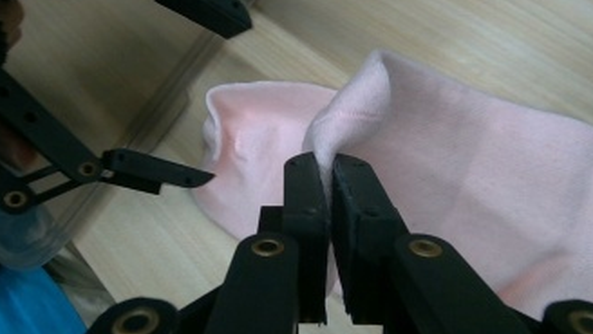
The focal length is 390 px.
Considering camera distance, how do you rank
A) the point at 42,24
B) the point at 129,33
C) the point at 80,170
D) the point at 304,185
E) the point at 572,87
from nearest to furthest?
the point at 304,185 < the point at 80,170 < the point at 572,87 < the point at 129,33 < the point at 42,24

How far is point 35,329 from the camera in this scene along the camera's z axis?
0.228m

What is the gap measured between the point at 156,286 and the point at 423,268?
15.6 centimetres

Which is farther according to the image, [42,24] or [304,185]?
[42,24]

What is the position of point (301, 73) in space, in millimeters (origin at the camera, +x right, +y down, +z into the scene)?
(2, -45, 187)

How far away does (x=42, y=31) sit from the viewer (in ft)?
0.796

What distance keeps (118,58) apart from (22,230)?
108 mm

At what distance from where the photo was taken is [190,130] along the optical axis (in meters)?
0.198

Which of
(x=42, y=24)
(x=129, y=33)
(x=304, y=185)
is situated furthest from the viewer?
(x=42, y=24)

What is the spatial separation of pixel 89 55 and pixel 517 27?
22.3 centimetres

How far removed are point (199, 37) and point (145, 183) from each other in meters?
0.095

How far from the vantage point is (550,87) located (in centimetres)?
15.5

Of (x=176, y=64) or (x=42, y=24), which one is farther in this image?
(x=42, y=24)

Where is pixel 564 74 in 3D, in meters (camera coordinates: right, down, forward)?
(0.105, -0.036, 0.154)

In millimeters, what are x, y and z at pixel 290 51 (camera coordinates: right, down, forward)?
(-3, -56, 191)

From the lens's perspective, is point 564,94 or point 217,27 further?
point 217,27

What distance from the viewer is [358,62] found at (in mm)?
179

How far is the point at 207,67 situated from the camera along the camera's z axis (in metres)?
0.202

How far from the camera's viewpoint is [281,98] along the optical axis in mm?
170

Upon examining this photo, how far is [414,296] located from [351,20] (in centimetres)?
15.1

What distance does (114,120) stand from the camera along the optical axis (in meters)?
0.213

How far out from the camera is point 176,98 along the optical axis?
0.670ft

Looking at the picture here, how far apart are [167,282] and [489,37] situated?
0.181m
